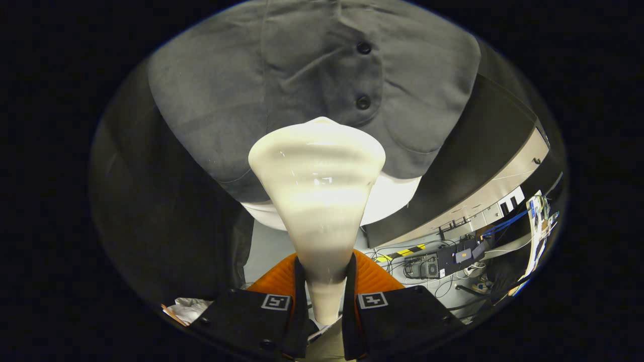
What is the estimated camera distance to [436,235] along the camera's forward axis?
1.011 m

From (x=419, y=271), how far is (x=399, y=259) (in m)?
0.219

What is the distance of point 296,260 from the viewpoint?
0.126 metres

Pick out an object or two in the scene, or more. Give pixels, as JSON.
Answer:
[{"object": "grey shirt", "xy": [282, 90]}, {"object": "grey floor", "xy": [266, 246]}]

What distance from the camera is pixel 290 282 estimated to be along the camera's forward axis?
9.0 cm

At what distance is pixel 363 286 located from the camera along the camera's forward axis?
0.085 meters

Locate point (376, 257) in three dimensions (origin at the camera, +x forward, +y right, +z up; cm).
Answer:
(93.8, 33.2, -56.4)

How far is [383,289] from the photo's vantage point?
79 millimetres

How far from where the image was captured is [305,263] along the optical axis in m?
0.119

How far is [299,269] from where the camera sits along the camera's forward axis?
0.111 metres

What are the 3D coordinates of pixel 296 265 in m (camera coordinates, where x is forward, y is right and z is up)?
(0.117, -0.025, -0.078)

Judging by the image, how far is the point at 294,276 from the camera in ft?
0.326
